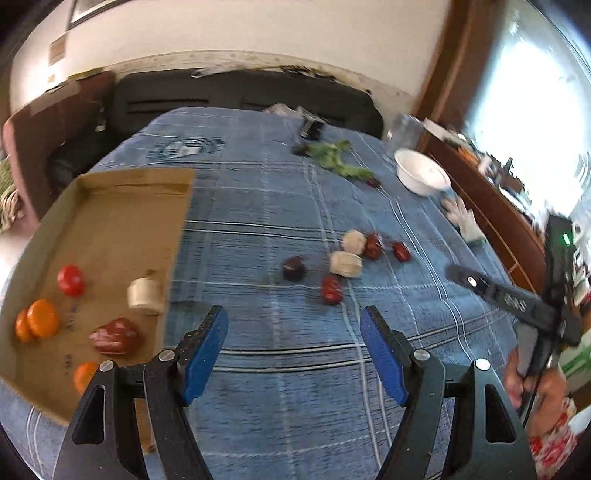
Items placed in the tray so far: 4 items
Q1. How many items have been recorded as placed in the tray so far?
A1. 4 items

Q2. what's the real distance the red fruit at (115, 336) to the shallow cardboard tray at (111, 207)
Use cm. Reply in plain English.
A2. Straight-line distance, the red fruit at (115, 336) to the shallow cardboard tray at (111, 207): 19.9 cm.

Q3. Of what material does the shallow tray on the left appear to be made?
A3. The tray appears to be made of cardboard.

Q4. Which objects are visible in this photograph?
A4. The visible objects include a shallow tray holding several small items, a blue cloth, dark red and brown pieces, pale chunks, a green leafy item, a white bowl, a dark sofa and black gripper arms.

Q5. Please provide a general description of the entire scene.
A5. A table covered with a blue cloth stands in a room with a dark sofa behind it and a bright window on the right. A shallow tray containing red, orange and pale items rests on the left, while further small items and a white bowl lie on the cloth. Black gripper arms with blue pads extend from the lower edge, and a person's hand is visible at the right.

